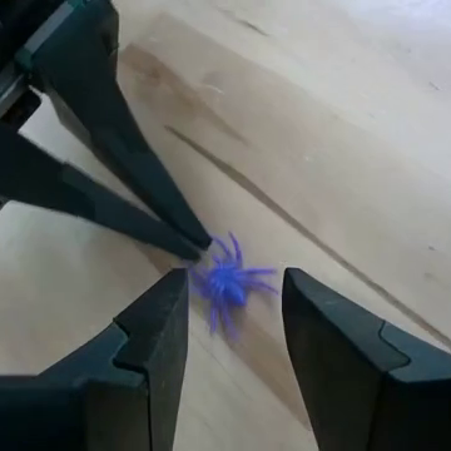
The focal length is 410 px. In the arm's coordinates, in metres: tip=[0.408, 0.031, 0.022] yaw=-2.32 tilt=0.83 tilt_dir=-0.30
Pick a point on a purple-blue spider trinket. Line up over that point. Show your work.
Purple-blue spider trinket: pixel (227, 283)
Where the gripper would land: (274, 308)
Offset right in the image ≈ -0.016 m
Offset up in the image ≈ 0.010 m
Image right, in the arm's axes = (cos(yaw), sin(yaw)) = (cos(-2.32), sin(-2.32)) = (-0.681, -0.732)
Image up, in the arm's axes = (-sin(yaw), cos(yaw)) = (0.732, -0.681)
Move = offset right × image right + offset up × image up = -0.016 × (-0.681, -0.732) + 0.010 × (0.732, -0.681) = (0.018, 0.005) m
New position = tip + move = (0.408, 0.031) + (0.018, 0.005) = (0.426, 0.036) m
Length of the move = √(0.018² + 0.005²) = 0.019 m
Lined up already (within 0.02 m)? 0.019 < 0.02, so yes
